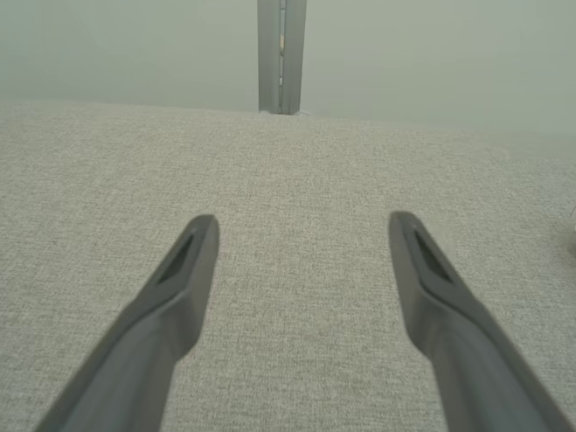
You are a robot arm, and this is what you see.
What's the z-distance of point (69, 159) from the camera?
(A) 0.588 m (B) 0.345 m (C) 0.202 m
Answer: B
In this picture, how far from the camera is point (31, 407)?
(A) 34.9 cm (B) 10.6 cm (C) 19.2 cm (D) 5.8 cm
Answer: C
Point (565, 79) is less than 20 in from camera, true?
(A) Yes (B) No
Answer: B
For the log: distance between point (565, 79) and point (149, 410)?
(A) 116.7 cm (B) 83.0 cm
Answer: B
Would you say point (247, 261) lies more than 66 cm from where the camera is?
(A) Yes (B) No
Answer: B
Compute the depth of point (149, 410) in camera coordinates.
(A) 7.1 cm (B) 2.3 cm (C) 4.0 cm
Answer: A
